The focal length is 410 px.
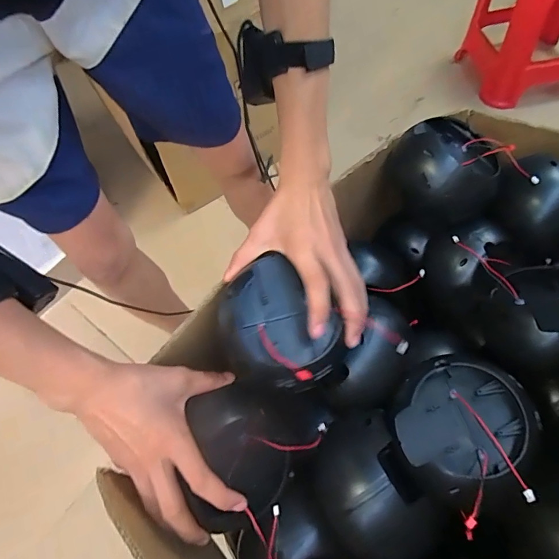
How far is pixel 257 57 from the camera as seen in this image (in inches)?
15.72

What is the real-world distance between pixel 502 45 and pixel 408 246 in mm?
1080

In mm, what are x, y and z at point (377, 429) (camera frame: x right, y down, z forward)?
(94, 141, 398)

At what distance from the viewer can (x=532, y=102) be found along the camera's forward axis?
59.04 inches

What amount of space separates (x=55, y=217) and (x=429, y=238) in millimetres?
484

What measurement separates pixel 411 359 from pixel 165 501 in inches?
11.08

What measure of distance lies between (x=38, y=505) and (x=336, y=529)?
0.82m

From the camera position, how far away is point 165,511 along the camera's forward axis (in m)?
0.36

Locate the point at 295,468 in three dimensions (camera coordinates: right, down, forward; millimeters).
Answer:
(18, 187, 425)

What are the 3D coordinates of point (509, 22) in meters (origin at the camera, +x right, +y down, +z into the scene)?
(0.709, -0.791, 1.173)

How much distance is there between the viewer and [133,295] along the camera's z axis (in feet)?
2.19

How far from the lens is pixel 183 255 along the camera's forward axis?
1300 mm

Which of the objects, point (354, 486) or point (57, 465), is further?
point (57, 465)

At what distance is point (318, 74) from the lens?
14.22 inches

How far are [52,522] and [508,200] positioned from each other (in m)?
1.05

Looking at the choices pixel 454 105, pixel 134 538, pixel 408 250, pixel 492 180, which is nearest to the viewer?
pixel 134 538

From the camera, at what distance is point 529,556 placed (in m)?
0.39

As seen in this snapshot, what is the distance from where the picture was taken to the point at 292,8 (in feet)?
1.11

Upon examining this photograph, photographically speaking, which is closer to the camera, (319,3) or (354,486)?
(319,3)

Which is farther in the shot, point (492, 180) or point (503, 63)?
point (503, 63)

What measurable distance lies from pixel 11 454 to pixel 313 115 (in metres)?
1.03

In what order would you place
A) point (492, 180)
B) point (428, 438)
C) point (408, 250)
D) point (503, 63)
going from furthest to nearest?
point (503, 63) > point (408, 250) > point (492, 180) > point (428, 438)

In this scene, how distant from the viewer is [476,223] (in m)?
0.48
